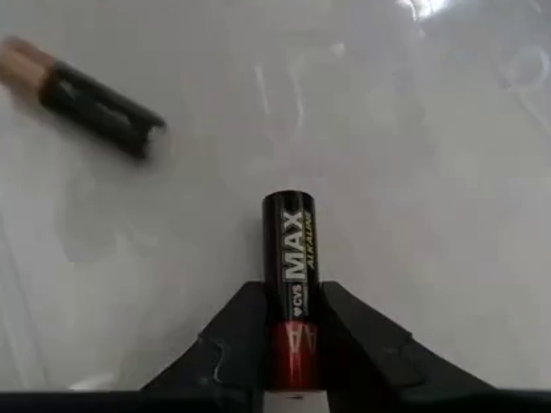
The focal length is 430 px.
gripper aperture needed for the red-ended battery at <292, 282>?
1.1 cm
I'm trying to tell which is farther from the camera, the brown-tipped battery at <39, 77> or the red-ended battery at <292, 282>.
the brown-tipped battery
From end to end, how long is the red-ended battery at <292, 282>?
4.4 cm
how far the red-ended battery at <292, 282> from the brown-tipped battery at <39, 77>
9.0 cm
